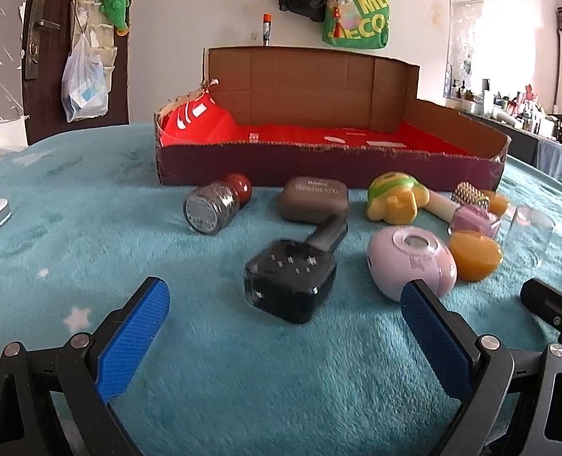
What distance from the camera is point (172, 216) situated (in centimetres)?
18.6

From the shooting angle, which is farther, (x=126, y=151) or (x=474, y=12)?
(x=474, y=12)

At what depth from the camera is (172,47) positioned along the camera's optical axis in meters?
1.079

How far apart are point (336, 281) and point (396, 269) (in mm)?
33

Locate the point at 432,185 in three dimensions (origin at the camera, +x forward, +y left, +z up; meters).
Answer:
(0.244, -0.147, 0.038)

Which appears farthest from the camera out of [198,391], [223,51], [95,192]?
[223,51]

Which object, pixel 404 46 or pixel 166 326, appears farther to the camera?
pixel 404 46

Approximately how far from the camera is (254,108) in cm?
43.2

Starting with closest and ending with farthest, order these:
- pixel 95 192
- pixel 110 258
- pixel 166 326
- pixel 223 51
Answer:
pixel 166 326
pixel 110 258
pixel 95 192
pixel 223 51

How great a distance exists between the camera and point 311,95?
42.7cm

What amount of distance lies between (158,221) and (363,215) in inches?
5.76

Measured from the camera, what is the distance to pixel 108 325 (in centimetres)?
7.4

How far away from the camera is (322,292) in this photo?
117mm

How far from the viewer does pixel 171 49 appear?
1086 millimetres

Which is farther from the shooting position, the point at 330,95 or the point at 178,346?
the point at 330,95

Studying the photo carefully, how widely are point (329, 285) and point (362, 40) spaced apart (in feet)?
4.255

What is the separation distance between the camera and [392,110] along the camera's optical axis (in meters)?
0.443

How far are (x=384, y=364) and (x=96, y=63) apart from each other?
1046 millimetres

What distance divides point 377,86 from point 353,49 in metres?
0.976

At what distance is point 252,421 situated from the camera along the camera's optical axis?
0.076 m

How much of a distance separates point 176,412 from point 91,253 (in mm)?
112

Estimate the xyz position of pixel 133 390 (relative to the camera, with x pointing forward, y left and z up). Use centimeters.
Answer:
(7.8, 5.2, -5.9)

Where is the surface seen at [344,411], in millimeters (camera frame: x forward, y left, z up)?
(79, -21, -63)
